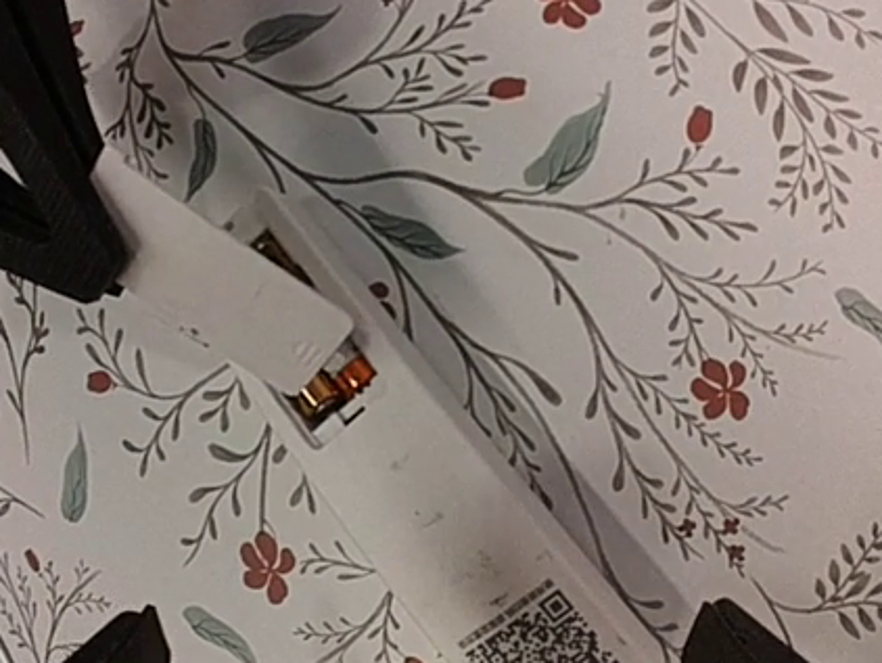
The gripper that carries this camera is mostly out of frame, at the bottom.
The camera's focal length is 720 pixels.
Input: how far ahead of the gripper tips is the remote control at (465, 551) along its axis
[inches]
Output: 1.7 in.
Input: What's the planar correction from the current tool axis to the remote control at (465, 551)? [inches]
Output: Go 0.4 in to the right and 0.9 in down.
